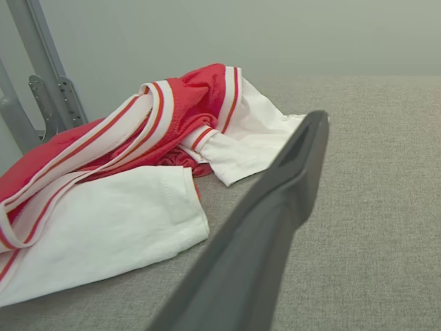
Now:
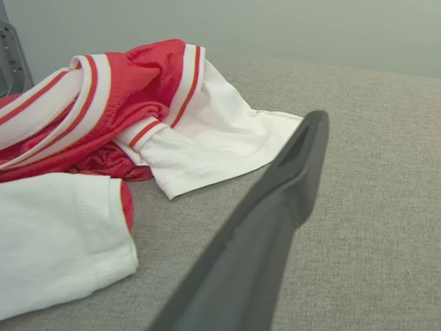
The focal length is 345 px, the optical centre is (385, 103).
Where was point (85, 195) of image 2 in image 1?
[167, 179]
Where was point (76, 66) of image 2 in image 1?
[145, 92]
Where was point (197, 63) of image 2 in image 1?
[236, 80]
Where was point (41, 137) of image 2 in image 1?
[126, 146]
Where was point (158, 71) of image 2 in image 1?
[207, 89]
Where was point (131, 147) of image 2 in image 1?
[193, 149]
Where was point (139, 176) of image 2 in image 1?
[201, 172]
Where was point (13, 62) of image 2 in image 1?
[72, 112]
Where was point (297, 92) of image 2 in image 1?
[319, 98]
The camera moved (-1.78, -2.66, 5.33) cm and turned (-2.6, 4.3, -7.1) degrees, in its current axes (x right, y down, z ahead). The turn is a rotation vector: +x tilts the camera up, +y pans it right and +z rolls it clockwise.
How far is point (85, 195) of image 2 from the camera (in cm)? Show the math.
In image 1: (167, 179)
Lens distortion: too large to triangulate
Depth ≈ 18.1 cm
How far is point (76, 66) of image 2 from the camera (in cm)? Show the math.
In image 1: (145, 92)
Lens distortion: too large to triangulate
Depth ≈ 24.0 cm
